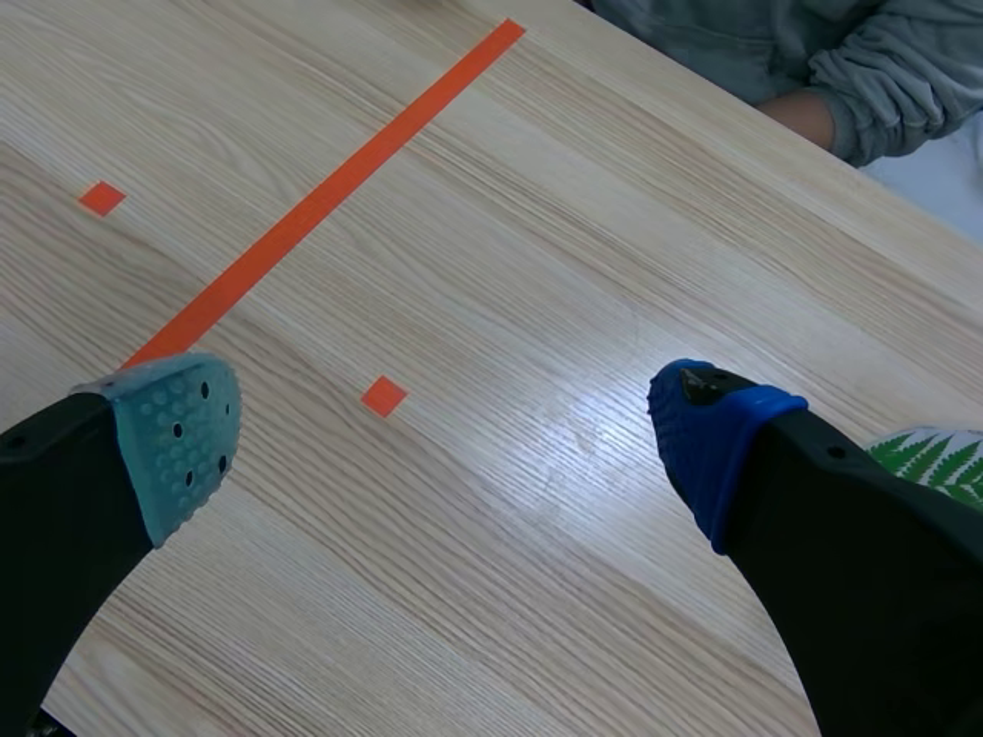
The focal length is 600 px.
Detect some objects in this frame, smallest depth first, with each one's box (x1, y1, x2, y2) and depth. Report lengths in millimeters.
1. white green leaf-patterned object: [868, 427, 983, 511]; 308 mm
2. orange tape square: [362, 376, 407, 418]; 353 mm
3. orange tape strip: [124, 20, 524, 367]; 354 mm
4. orange tape square: [78, 181, 126, 216]; 371 mm

